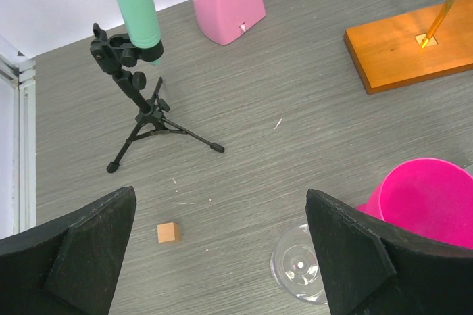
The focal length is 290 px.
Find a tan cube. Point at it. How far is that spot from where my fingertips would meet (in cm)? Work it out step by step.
Where the fingertips would meet: at (218, 195), depth ≈ 14.9 cm
Tan cube: at (168, 229), depth ≈ 40.9 cm
Ahead = object depth - fingertip depth = 40.9 - 14.9 = 26.0 cm
Right of the fingertips ≈ -7.6 cm
Down from the fingertips ≈ 8.0 cm
Distance = sqrt(ahead^2 + right^2 + down^2) = sqrt(26.0^2 + (-7.6)^2 + 8.0^2) = 28.2 cm
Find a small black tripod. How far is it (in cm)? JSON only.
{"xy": [114, 51], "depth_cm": 30.5}
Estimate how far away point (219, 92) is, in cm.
50.4
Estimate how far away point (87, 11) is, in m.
0.574
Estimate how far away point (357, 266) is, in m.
0.092
